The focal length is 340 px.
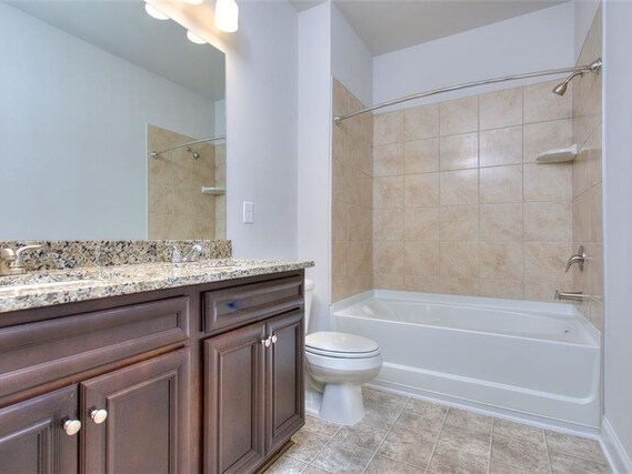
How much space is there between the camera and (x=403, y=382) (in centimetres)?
208

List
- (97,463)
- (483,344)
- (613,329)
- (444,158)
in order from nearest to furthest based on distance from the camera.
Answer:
(97,463)
(613,329)
(483,344)
(444,158)

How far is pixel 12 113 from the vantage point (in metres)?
1.02

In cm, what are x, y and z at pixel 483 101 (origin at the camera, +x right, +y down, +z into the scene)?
(128, -104, 261)

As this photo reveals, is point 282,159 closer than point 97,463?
No

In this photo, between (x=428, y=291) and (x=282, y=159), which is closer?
(x=282, y=159)

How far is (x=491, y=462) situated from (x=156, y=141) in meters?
2.00

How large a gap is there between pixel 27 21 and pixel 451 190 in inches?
103

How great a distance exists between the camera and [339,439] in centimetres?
162

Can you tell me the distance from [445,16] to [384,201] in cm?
142

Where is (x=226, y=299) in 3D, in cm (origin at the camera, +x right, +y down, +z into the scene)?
(-29, 20, 108)

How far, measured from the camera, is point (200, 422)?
994 millimetres

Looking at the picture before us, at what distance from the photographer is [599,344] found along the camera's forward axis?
165 centimetres

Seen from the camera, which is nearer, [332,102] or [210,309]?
[210,309]

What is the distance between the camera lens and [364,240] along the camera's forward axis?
2824 mm

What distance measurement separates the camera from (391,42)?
110 inches

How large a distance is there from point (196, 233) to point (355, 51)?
2027 millimetres

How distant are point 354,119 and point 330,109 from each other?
41cm

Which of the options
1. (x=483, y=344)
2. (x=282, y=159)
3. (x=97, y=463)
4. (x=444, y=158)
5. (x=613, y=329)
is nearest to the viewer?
(x=97, y=463)

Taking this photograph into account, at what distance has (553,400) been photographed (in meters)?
1.72

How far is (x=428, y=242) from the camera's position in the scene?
2.79 m

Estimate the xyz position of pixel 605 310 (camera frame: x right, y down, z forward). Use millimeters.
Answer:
(1347, 342, 1601)

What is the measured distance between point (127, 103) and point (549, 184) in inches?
103
